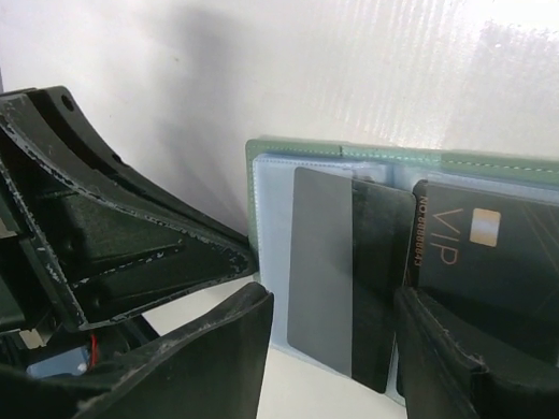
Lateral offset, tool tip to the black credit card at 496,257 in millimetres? right: 48
